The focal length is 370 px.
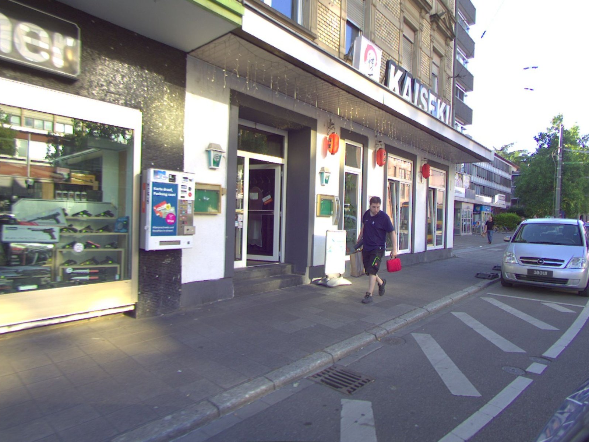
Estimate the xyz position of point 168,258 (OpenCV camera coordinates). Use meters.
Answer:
(-1.79, 0.52, 5.14)

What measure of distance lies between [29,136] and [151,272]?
10.7 feet

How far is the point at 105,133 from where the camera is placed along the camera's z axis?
5.78m

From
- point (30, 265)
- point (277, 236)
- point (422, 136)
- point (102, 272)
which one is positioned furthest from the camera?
point (422, 136)

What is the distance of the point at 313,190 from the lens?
7.70m

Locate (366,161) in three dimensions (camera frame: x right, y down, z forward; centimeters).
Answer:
(183, -147, 931)

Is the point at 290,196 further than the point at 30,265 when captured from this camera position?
Yes

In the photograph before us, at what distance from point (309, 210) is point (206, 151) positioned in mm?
2696

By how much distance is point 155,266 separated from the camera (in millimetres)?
5002

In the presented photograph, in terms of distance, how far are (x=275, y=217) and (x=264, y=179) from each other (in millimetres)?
2779

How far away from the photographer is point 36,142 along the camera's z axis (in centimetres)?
616

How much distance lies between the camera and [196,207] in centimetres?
554

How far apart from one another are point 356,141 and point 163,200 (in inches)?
219

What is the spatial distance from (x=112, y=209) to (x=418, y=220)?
9.42m

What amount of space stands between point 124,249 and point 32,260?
3.48 ft

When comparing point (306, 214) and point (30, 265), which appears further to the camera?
point (306, 214)

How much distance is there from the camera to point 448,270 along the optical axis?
1026cm

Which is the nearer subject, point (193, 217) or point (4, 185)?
point (4, 185)

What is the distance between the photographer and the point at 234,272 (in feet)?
21.5

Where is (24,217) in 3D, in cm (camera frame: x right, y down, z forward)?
(-335, -4, 444)

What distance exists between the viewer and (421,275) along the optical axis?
30.6 feet

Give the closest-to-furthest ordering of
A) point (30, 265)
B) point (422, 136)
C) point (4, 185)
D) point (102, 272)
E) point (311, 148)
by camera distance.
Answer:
1. point (4, 185)
2. point (30, 265)
3. point (102, 272)
4. point (311, 148)
5. point (422, 136)

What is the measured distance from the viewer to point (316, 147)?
7.72 meters
